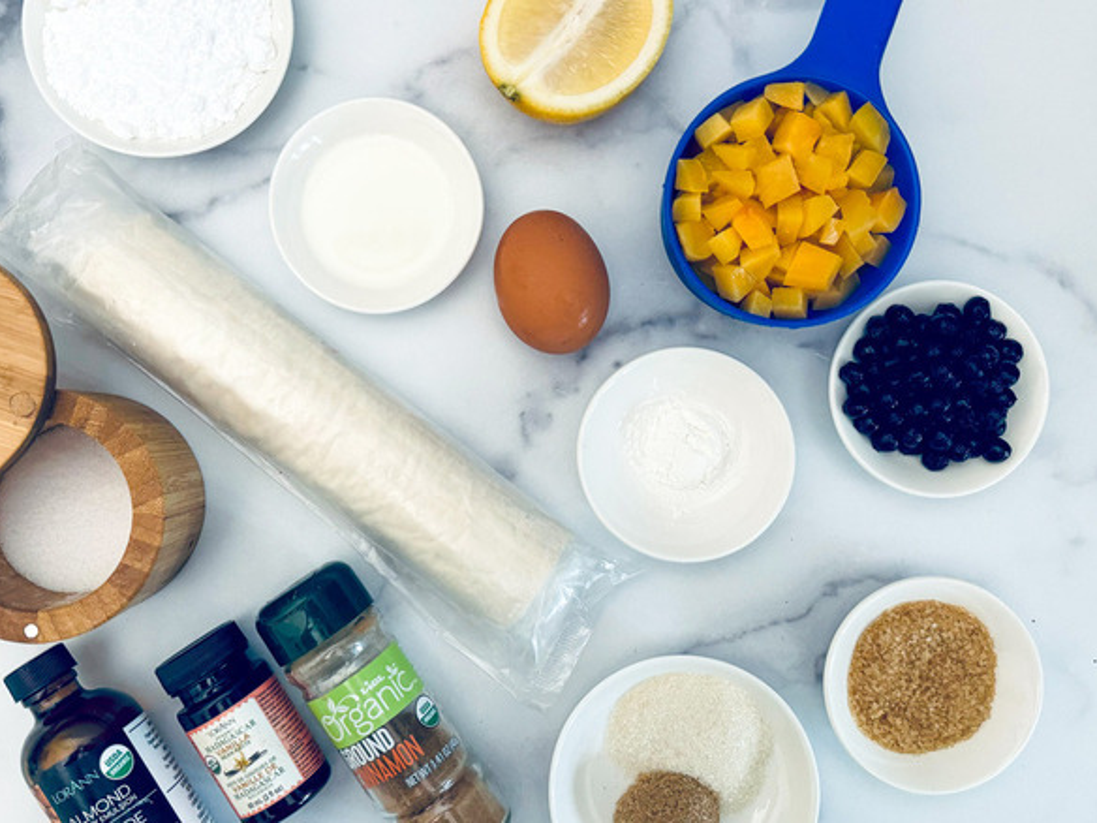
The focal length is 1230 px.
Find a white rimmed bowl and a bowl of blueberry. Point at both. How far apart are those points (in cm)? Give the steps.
White rimmed bowl: at (1005, 692), depth ≈ 48.8 cm
Bowl of blueberry: at (938, 389), depth ≈ 46.4 cm
Difference across the image ≈ 12.5 cm
Depth difference = 48.8 − 46.4 = 2.4 cm
Total distance = √(difference across the image² + depth difference²) = √(12.5² + 2.4²) = 12.7 cm
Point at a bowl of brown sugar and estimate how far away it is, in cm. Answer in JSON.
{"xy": [932, 684], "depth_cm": 48.2}
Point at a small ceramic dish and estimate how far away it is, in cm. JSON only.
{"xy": [957, 470], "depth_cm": 48.7}
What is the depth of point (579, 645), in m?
0.500
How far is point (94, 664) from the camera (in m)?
0.512
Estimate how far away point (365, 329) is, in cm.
51.1
